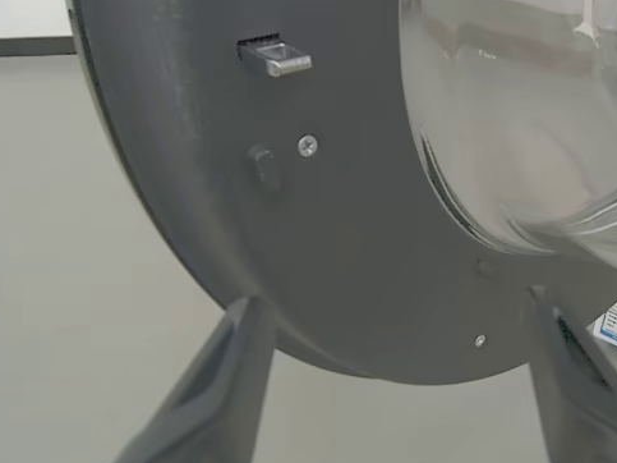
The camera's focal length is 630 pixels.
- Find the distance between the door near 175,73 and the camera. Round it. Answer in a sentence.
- Seen from the camera, the door near 175,73 lies at a depth of 16 centimetres.
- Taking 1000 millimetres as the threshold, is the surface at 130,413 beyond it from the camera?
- nope
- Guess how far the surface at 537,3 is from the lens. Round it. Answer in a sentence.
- In this image, the depth of the surface at 537,3 is roughly 18 centimetres.
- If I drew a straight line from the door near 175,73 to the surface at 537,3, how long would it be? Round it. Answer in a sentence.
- Measured point to point, the door near 175,73 and the surface at 537,3 are 11 centimetres apart.
